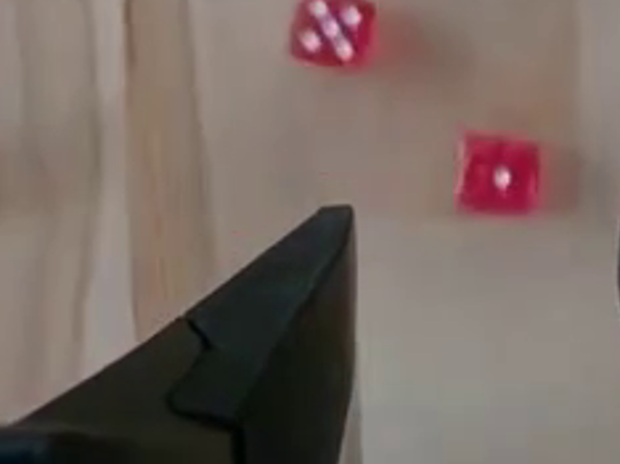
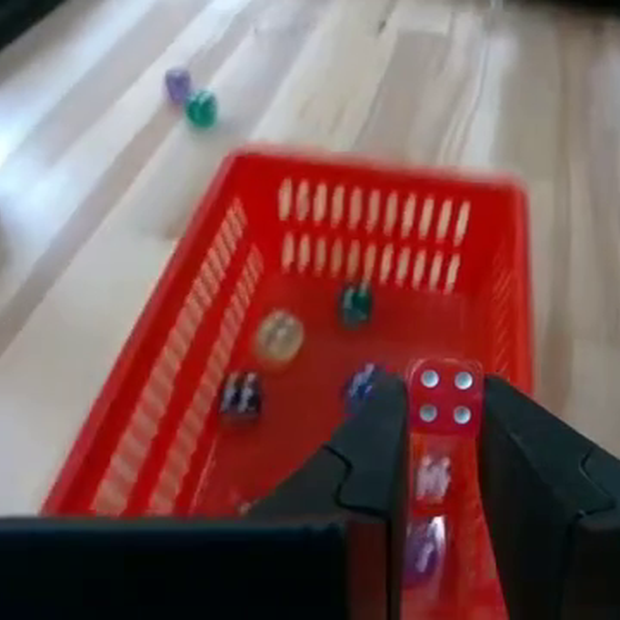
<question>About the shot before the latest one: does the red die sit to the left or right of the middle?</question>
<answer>right</answer>
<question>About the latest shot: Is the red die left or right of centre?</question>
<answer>right</answer>
